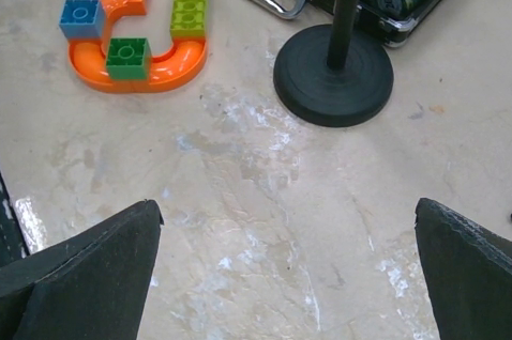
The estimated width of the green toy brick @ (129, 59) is 3.8 cm.
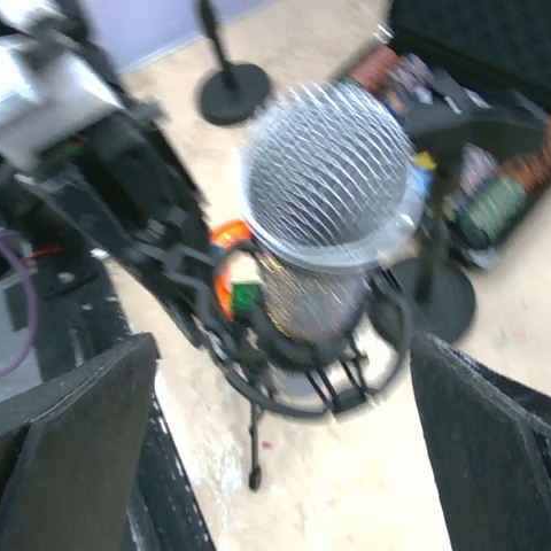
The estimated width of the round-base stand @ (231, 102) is 7.2 cm.
